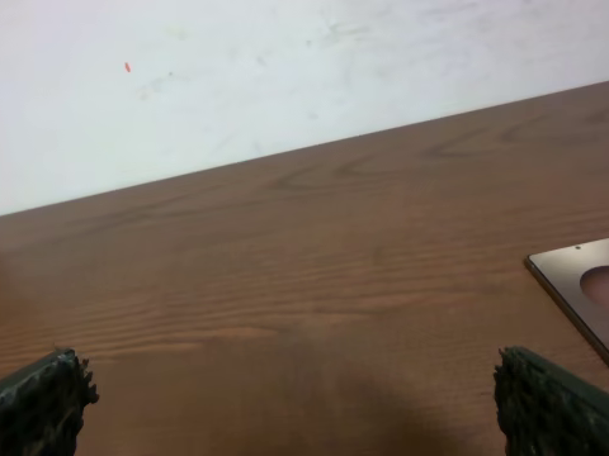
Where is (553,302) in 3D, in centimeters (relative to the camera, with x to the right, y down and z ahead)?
(17.6, 5.3, 30.0)

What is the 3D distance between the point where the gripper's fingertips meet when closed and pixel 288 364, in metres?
0.211

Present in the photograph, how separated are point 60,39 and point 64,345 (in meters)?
0.393

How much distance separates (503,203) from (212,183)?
361mm

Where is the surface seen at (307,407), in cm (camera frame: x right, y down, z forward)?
(0.2, 11.6, 26.5)

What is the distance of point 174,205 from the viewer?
1.762 ft

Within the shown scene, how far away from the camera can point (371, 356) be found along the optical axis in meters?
0.289

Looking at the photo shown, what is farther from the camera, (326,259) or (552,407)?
(326,259)

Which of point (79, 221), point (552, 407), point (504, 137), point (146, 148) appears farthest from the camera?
point (146, 148)

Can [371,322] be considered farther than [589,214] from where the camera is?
No

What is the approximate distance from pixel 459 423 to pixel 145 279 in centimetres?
31.2

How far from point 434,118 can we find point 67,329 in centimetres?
53.4

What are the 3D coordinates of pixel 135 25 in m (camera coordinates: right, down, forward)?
(-0.215, -0.256, 0.508)

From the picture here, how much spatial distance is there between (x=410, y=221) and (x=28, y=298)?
0.408 m

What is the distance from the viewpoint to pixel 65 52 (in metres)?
0.516

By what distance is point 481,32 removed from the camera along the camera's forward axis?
0.547 meters

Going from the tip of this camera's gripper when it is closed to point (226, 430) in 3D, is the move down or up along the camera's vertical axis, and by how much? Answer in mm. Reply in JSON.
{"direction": "down", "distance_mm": 96}

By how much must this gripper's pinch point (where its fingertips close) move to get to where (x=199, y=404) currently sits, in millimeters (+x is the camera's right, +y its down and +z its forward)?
(-66, 89, 185)

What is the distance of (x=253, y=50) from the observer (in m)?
0.534

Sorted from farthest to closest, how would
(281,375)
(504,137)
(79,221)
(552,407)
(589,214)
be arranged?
1. (79,221)
2. (504,137)
3. (589,214)
4. (281,375)
5. (552,407)

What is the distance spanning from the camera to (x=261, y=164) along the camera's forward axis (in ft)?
1.941

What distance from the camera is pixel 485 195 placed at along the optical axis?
0.425 m

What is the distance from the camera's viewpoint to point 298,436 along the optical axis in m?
0.250

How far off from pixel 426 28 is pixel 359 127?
0.494 ft

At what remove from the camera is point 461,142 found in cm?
52.9

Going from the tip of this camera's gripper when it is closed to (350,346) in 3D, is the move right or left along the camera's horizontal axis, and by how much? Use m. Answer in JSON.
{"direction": "right", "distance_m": 0.039}

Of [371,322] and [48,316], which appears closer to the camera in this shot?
[371,322]
